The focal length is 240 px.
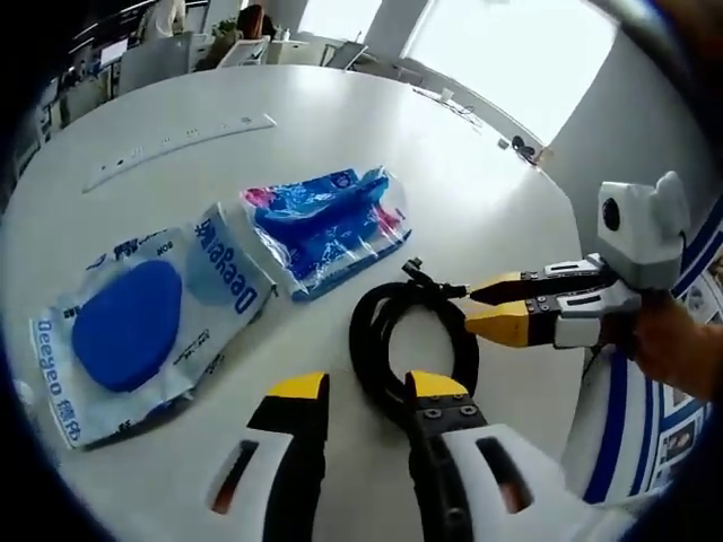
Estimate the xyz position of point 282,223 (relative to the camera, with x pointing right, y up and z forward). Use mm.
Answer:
(-57, 31, 151)

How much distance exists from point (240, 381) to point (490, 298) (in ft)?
0.62

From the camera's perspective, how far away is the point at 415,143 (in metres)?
0.40

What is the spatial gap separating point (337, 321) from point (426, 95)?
128.7 cm

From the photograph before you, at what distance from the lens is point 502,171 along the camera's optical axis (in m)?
0.55

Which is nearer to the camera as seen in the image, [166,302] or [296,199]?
[166,302]

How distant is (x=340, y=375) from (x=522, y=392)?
17.6 cm

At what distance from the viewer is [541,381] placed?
18.5 cm

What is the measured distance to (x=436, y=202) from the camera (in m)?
0.29

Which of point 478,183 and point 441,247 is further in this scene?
point 478,183

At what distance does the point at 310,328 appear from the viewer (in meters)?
0.15

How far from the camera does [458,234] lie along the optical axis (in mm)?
267

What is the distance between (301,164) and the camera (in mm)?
243

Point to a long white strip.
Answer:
(181, 138)

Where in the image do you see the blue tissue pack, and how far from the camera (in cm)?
(325, 224), 18.0 cm

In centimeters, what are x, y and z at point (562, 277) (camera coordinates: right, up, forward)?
(15.1, -0.6, 14.0)

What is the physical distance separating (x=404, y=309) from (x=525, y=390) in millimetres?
153

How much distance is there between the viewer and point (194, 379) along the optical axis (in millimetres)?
91
